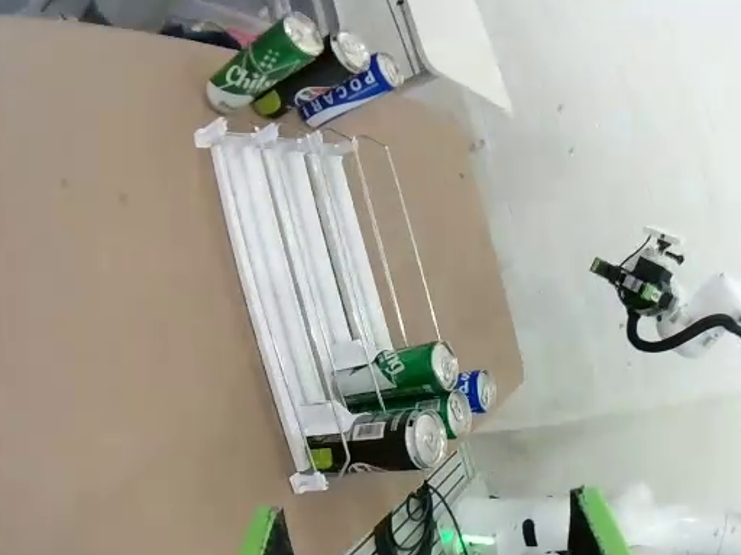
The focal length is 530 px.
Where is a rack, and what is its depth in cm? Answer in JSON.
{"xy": [311, 297], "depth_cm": 56.2}
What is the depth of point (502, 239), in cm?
203.0
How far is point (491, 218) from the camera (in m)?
2.028
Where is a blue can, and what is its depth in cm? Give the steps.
Pixel: (476, 383)
Endpoints: (476, 370), (476, 412)
Span in the image = 412 - 370 = 42 px
Actual span ≈ 4.7 cm
Distance = focal length × actual span / span in the image = 530 × 4.7 / 42 = 59.3 cm
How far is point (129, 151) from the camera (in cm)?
37.9
